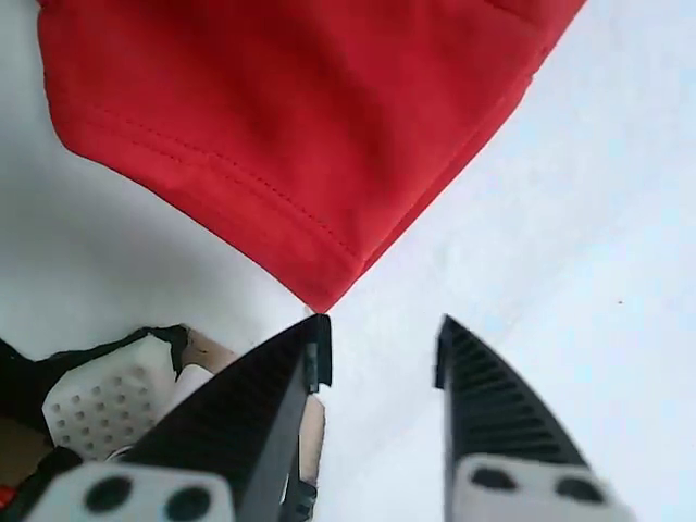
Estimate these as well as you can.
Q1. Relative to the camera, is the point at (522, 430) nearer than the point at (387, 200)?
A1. yes

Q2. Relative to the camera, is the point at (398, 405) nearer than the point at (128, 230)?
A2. no

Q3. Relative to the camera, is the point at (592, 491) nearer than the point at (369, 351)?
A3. yes

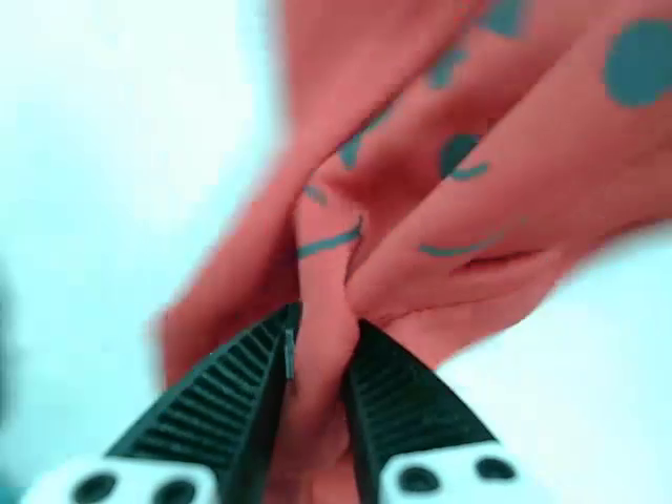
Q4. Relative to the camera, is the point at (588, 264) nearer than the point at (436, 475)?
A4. no

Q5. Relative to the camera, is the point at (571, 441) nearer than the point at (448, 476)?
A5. no

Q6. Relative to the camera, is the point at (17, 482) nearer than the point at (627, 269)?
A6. no

